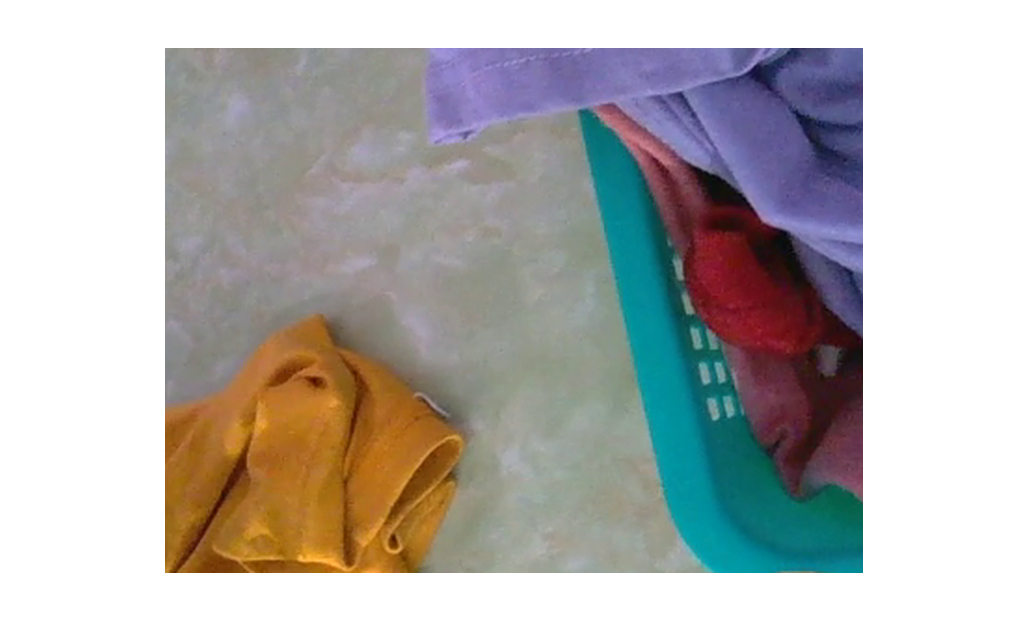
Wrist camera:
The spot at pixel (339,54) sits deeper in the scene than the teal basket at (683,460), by 19.4 cm.
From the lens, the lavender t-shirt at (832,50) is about 17.9 cm away.
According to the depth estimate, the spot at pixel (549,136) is 33.6 cm from the camera.
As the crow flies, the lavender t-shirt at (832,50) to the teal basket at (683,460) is 10.7 cm.
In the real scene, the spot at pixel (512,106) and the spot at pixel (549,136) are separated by 15.4 cm, point to point.
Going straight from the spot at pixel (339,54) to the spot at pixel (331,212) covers 8.6 cm.
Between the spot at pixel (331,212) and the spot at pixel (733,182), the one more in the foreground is the spot at pixel (733,182).
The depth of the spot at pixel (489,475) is 32.9 cm.
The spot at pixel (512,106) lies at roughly 18.6 cm from the camera.
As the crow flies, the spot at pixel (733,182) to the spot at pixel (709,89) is 2.4 cm.
